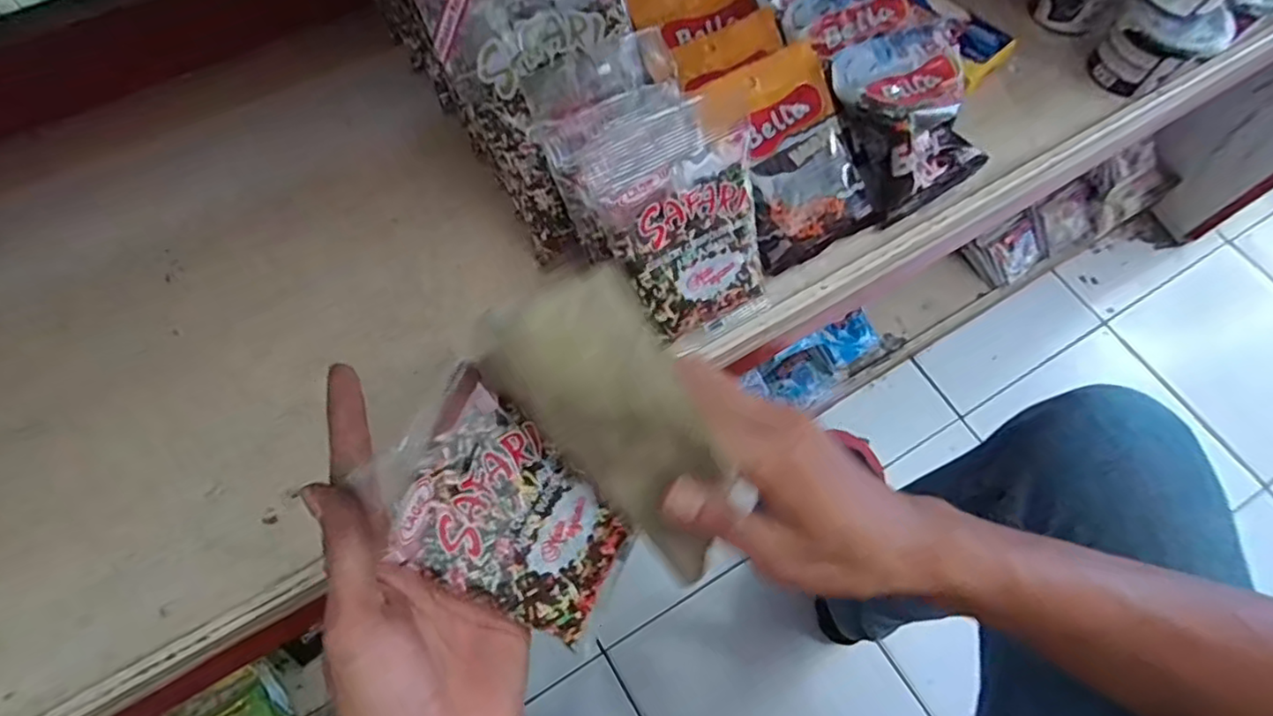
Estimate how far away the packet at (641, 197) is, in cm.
34.2
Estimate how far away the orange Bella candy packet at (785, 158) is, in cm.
40.4
